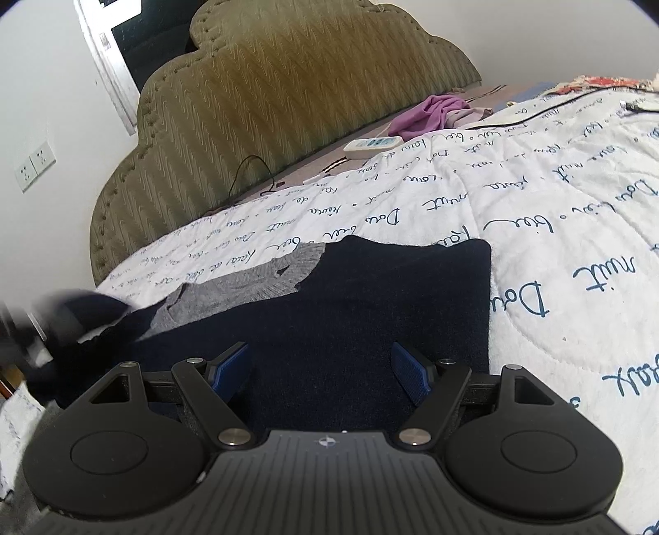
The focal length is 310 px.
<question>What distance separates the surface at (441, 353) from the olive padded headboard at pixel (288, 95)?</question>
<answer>102.3 centimeters</answer>
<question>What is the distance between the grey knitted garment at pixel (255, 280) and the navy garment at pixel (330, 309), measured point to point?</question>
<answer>11.5 centimeters</answer>
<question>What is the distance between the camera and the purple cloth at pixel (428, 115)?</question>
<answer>59.2 centimeters</answer>
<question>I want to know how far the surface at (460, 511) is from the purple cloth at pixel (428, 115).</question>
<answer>71.7 centimeters</answer>
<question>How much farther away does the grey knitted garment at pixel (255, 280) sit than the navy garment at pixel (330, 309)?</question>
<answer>9.5 centimeters</answer>
